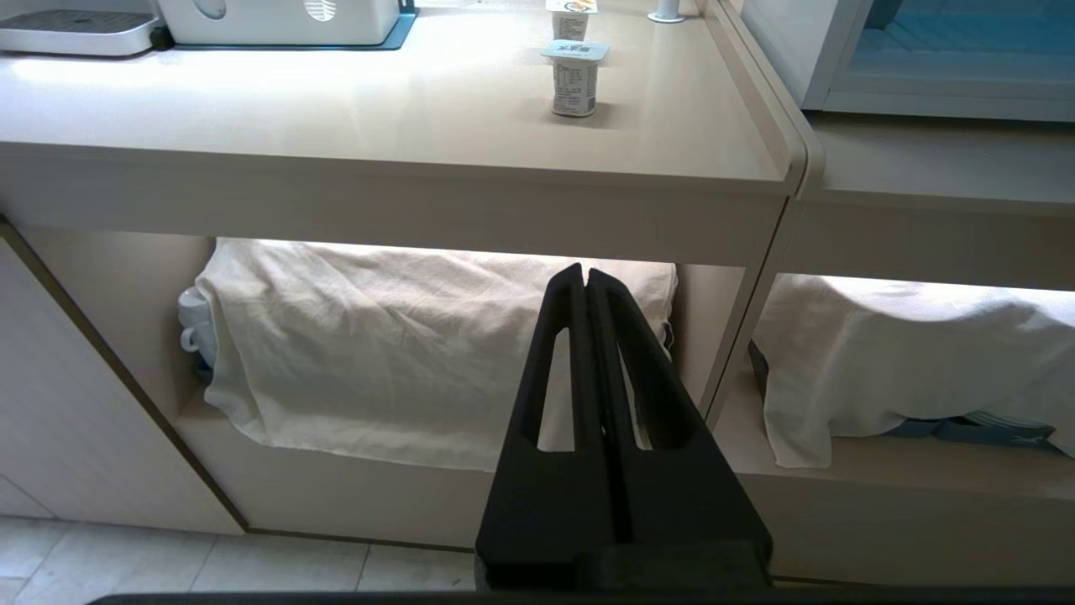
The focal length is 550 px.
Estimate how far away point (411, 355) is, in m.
0.830
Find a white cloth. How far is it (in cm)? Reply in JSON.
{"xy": [374, 334], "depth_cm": 82.7}
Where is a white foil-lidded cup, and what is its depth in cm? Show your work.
Pixel: (576, 55)
Opposite edges: (570, 116), (576, 41)
Span in pixels = sqrt((576 - 570)**2 + (116 - 41)**2) = 75 px
Real span ~ 7.1 cm
Depth = focal length * real span / span in pixels = 550 * 7.1 / 75 = 52.1 cm
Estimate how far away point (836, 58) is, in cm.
51.8
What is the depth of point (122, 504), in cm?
105.6
